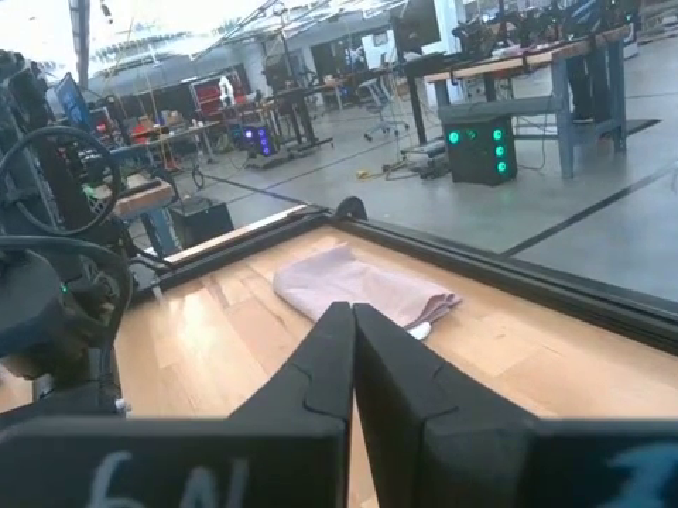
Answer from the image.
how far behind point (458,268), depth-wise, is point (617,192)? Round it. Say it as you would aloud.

Two hundred forty-four centimetres.

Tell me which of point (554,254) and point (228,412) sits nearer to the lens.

Point (228,412).

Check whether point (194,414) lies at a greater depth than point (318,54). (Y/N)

N.

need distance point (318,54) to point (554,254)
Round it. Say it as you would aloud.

Three hundred fifty-four centimetres.

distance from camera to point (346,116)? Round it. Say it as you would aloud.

Five hundred thirty-eight centimetres.

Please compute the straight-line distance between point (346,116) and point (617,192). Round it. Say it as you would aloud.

Three hundred eighteen centimetres.

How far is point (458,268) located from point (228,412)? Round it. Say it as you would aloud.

Twenty-nine centimetres.

